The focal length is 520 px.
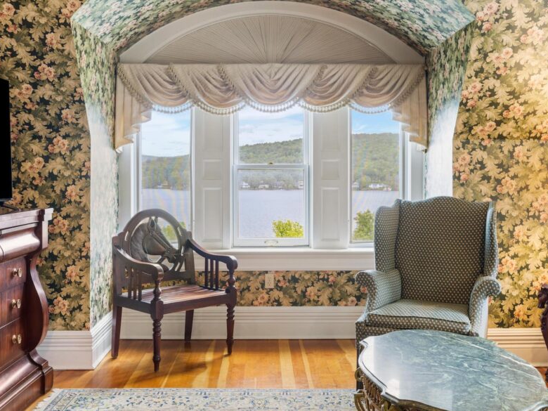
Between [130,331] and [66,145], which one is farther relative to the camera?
[130,331]

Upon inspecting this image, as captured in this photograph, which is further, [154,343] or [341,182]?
[341,182]

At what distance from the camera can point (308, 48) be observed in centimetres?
400

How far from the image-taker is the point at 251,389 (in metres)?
3.01

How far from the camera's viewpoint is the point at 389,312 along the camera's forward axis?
2.86 meters

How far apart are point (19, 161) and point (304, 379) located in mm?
2239

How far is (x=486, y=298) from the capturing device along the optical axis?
2.93 m

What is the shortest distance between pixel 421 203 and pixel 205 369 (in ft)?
5.81

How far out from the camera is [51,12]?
121 inches

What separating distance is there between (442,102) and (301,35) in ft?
3.88

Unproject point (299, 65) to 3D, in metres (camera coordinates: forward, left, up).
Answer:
(3.93, -0.19, 1.06)

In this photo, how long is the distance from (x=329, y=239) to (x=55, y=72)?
230 cm

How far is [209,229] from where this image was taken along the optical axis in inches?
162

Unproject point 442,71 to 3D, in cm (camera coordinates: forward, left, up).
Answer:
(368, -119, 95)

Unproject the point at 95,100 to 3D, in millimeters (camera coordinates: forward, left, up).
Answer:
(3474, 1196, 705)

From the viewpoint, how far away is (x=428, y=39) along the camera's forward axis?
147 inches

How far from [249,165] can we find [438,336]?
221 centimetres

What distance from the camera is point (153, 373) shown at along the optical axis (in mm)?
3290

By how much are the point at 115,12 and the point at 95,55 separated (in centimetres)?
34

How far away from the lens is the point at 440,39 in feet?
11.9

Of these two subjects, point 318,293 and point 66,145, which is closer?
point 66,145
